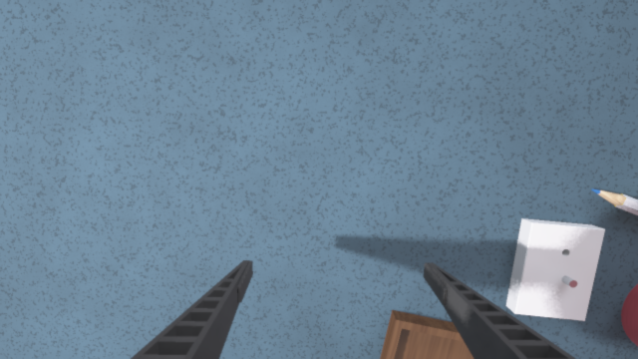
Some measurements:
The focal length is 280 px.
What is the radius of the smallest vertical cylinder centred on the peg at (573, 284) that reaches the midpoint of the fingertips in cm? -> 15.7 centimetres
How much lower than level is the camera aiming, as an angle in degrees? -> 82°
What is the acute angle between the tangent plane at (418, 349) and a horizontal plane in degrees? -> 0°
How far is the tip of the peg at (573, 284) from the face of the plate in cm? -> 0.7 centimetres
